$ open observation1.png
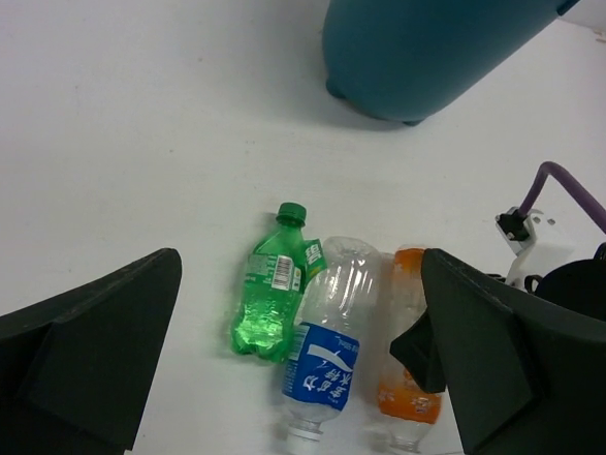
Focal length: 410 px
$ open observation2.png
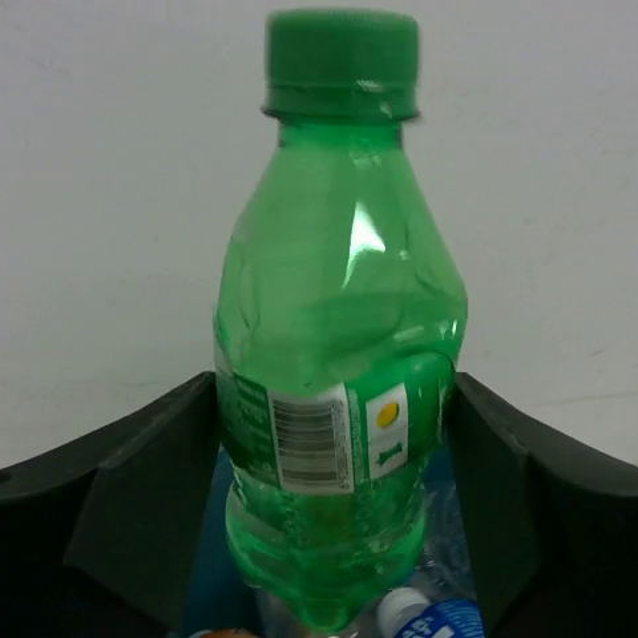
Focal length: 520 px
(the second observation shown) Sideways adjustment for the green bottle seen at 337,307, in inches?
0.1 inches to the right
